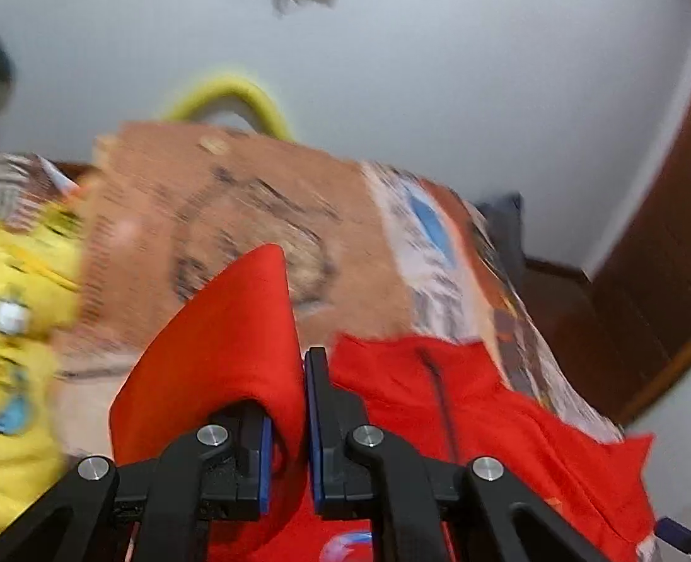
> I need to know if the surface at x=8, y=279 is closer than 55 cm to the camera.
yes
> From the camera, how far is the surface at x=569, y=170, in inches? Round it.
61 in
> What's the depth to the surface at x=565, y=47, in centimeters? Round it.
113 cm
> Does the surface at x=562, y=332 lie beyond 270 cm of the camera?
no
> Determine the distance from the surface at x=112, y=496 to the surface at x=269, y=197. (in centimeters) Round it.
50 cm
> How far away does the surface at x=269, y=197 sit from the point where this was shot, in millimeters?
530 mm
